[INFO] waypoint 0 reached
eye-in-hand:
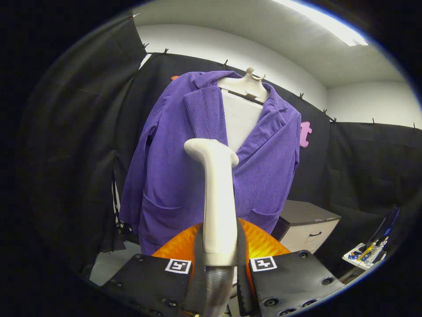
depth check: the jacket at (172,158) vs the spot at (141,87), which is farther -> the spot at (141,87)
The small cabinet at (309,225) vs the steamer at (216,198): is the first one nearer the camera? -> no
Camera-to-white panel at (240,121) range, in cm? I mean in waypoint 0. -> 34.2 centimetres
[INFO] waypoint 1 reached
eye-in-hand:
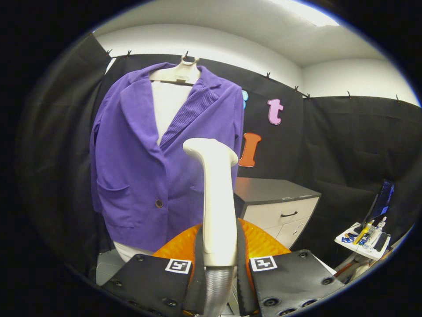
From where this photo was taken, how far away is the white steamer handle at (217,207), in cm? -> 11.4 centimetres
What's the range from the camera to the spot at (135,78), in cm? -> 30.8 centimetres
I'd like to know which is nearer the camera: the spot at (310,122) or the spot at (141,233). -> the spot at (141,233)
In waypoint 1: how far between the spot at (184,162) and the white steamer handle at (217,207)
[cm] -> 25.4 centimetres
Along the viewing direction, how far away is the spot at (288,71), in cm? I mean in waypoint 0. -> 172.4 centimetres
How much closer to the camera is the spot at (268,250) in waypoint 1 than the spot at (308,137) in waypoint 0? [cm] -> 110.6 centimetres
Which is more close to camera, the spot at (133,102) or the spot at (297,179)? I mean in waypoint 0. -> the spot at (133,102)
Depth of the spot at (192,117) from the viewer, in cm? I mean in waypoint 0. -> 29.8 centimetres
